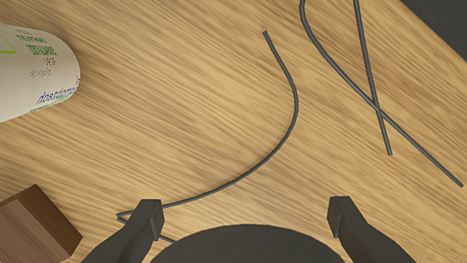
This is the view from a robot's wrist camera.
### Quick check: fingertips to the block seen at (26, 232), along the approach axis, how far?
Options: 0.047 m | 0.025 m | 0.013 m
0.047 m

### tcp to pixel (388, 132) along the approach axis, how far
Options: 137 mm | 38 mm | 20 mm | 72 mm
137 mm

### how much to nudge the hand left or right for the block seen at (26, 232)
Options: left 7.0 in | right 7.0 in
left 7.0 in

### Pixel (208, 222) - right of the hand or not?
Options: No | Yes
No

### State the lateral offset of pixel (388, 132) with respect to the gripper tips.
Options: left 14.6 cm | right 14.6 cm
right 14.6 cm

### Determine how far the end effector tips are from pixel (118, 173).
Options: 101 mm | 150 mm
150 mm

